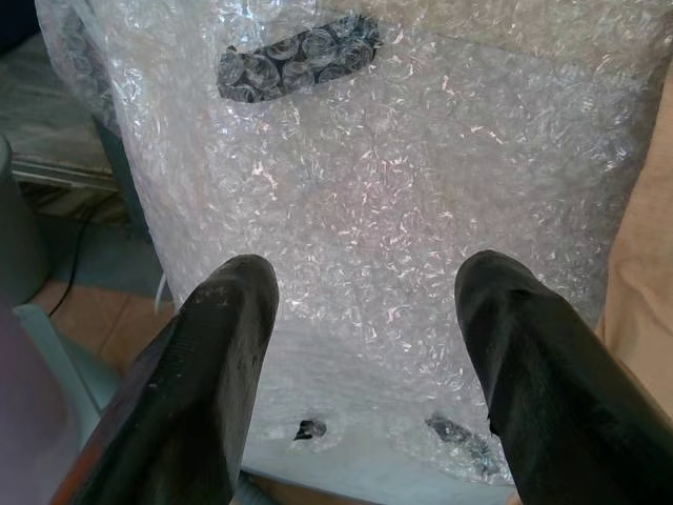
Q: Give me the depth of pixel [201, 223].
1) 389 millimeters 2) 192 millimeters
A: 2
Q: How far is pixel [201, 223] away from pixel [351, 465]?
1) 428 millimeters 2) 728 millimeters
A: 1
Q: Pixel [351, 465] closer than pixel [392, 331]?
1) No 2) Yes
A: 1
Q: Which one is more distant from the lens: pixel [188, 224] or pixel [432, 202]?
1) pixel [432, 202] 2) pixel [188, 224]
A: 2
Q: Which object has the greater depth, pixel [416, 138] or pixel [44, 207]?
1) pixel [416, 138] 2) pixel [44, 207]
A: 2
